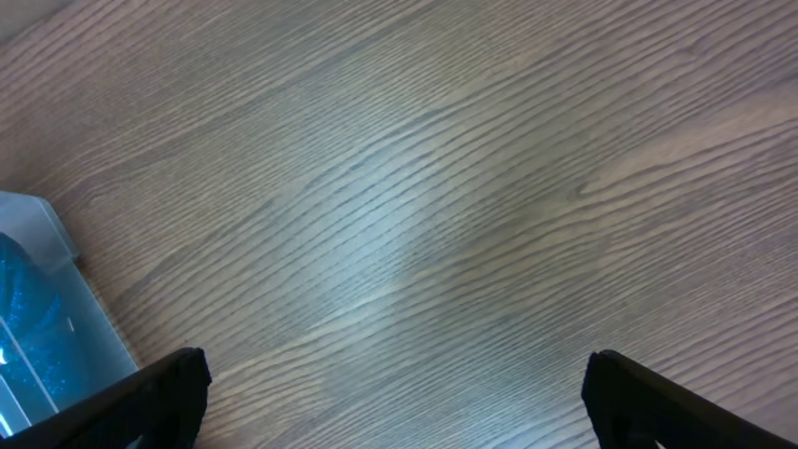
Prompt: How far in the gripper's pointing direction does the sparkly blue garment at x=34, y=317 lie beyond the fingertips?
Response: about 18.3 centimeters

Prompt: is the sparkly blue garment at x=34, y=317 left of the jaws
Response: yes

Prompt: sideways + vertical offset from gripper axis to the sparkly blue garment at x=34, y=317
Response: 28.7 centimeters to the left, then 12.8 centimeters down

